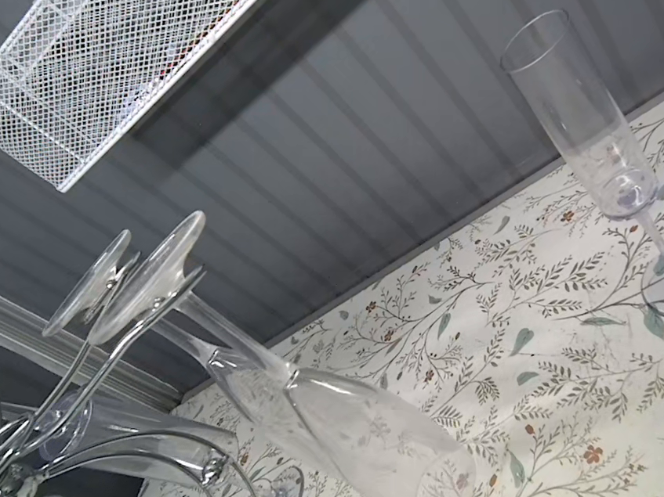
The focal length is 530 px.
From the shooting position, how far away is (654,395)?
355mm

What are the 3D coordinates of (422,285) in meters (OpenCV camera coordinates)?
(0.118, 0.044, 0.669)

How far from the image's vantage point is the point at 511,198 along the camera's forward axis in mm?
629

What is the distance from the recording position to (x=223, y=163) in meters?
0.72

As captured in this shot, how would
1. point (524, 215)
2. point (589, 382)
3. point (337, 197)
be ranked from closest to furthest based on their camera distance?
point (589, 382) → point (524, 215) → point (337, 197)

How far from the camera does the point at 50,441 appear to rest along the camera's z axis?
0.875ft

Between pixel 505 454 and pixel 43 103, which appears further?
pixel 43 103

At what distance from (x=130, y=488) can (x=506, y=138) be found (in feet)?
2.73

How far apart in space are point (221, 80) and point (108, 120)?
0.472ft

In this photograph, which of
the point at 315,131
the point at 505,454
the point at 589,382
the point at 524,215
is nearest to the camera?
the point at 589,382

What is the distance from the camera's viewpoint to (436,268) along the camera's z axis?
0.67 metres

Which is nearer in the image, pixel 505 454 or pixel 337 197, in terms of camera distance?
pixel 505 454

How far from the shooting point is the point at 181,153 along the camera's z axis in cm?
72.5

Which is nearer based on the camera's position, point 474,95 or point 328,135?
point 474,95

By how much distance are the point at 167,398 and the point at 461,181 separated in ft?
2.31

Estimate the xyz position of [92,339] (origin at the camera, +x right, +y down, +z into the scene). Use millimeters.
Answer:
(-99, 37, 260)

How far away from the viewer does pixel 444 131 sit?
25.09 inches

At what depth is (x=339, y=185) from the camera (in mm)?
719

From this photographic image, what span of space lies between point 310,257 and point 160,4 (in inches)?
15.70

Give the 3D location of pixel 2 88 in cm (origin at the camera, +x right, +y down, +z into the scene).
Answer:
(-28.0, -13.4, 54.5)

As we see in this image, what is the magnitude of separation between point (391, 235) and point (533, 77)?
489 mm

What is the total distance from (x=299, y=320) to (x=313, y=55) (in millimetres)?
444

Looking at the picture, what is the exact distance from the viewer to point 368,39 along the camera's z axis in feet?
1.91
